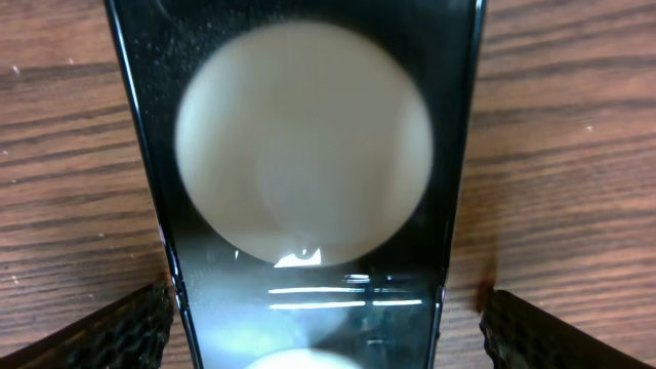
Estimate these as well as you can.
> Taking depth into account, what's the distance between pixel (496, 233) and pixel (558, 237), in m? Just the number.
0.018
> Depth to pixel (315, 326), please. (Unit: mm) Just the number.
98
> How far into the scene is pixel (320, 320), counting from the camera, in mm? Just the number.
97
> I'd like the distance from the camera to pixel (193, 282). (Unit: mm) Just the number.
92
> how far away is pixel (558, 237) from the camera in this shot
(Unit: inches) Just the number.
3.6
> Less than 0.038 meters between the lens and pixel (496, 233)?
no
